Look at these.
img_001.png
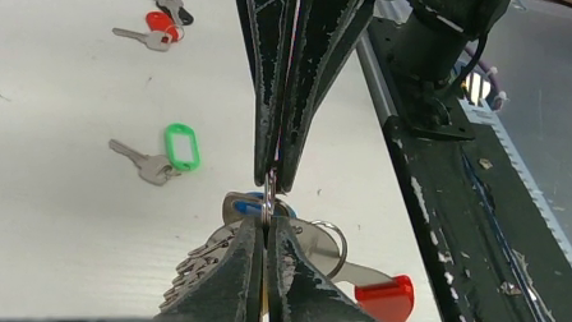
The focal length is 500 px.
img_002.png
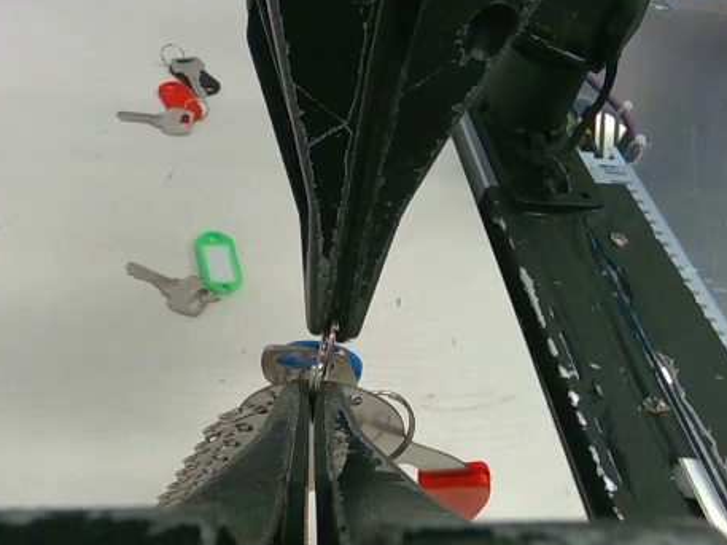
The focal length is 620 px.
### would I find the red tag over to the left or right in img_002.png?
left

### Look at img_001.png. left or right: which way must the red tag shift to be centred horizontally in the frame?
right

